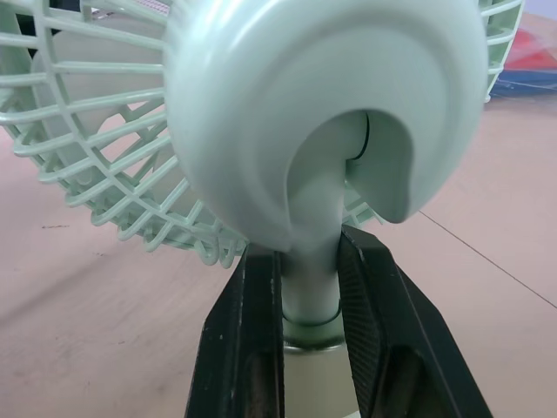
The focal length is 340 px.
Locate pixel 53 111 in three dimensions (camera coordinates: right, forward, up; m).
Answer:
(-0.046, 0.069, 0.020)

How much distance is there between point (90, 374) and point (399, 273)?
0.683 ft

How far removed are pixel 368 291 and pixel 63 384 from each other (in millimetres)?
215

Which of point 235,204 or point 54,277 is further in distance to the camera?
point 54,277

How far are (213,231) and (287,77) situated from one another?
0.04 m

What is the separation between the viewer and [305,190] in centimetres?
6.8

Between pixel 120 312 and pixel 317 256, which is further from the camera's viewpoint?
pixel 120 312

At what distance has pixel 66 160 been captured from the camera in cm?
7.7

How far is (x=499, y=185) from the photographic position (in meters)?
0.27

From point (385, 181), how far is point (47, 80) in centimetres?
6.9

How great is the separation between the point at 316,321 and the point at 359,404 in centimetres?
2.9

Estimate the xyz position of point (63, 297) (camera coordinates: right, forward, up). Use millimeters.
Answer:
(-151, 236, -61)

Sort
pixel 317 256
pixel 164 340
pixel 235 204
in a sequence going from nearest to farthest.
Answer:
pixel 235 204, pixel 317 256, pixel 164 340

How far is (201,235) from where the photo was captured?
88mm

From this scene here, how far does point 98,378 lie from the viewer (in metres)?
0.20

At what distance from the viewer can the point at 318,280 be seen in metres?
0.09

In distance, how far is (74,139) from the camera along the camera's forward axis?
7.2 cm

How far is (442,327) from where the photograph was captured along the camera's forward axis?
0.06 meters

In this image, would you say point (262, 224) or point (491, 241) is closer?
point (262, 224)

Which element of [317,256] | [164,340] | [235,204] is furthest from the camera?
[164,340]

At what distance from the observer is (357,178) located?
0.07 m

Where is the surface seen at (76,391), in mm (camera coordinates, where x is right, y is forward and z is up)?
(-117, 195, -105)

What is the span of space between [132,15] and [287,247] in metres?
0.05
